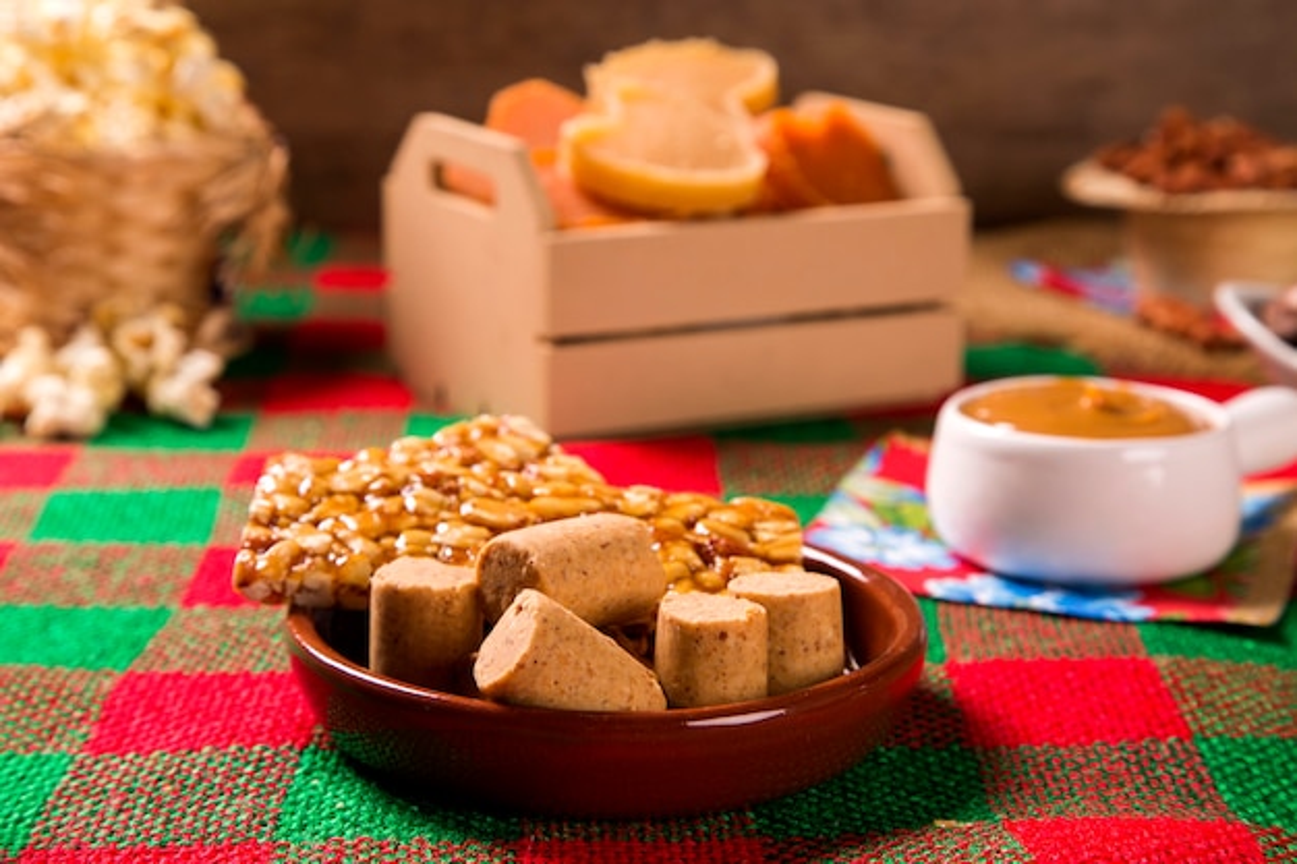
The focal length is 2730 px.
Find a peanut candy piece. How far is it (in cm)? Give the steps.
Pixel: (469, 510)
Endpoints: (249, 514), (796, 514)
Size in pixels = 796 - 249 = 547 px
Physical size: about 12.4 cm
Depth = focal length * physical size / size in pixels = 2730 * 12.4 / 547 = 61.9 cm
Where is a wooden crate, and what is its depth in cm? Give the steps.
Pixel: (670, 293)
Endpoints: (388, 293), (947, 301)
Size in pixels = sqrt((947 - 388)^2 + (301 - 293)^2) = 559 px
Physical size: about 17.9 cm
Depth = focal length * physical size / size in pixels = 2730 * 17.9 / 559 = 87.4 cm
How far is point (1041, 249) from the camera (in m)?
1.193
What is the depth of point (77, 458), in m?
0.823
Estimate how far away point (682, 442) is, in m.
0.853
